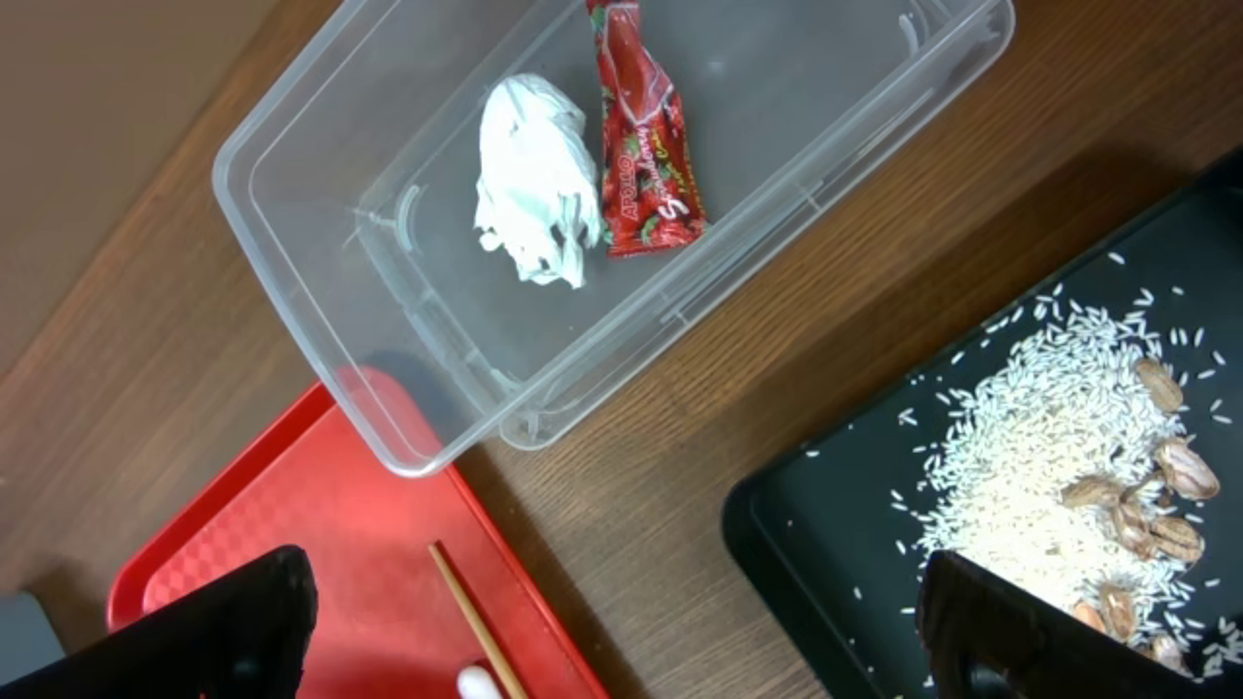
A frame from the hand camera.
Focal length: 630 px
Operator: How long would a straight line from the red wrapper located at (653, 206) to the black tray located at (812, 523) be?
Robot: Roughly 173 mm in a straight line.
Operator: Edge to edge, how wide is the white tissue located at (537, 177)?
Robot: Probably around 61 mm.
Operator: How long is the white tissue located at (537, 177), measured along its longest visible side?
Robot: It's 101 mm long.
Operator: Tell me the distance between the camera and the black tray located at (812, 523).
Robot: 305 mm.
